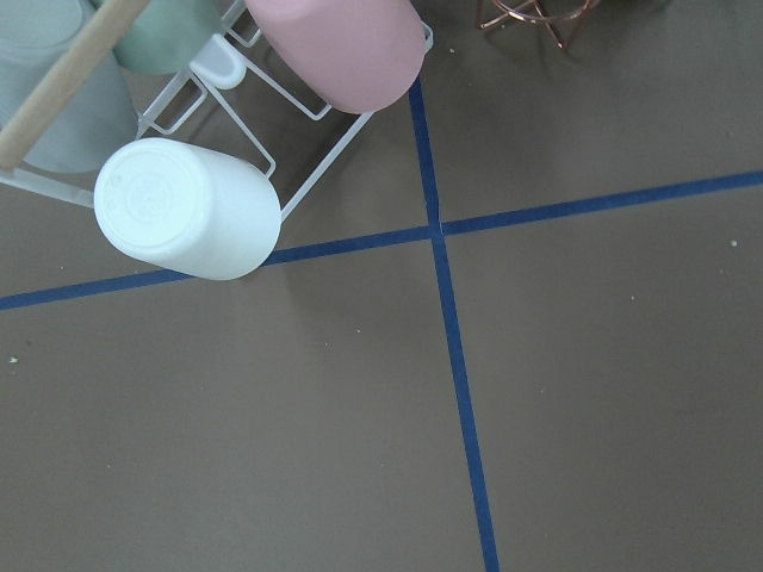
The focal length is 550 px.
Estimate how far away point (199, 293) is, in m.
0.42
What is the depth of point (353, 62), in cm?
29.2
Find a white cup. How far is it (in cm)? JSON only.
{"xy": [188, 209], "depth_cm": 25.0}
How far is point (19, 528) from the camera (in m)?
0.44
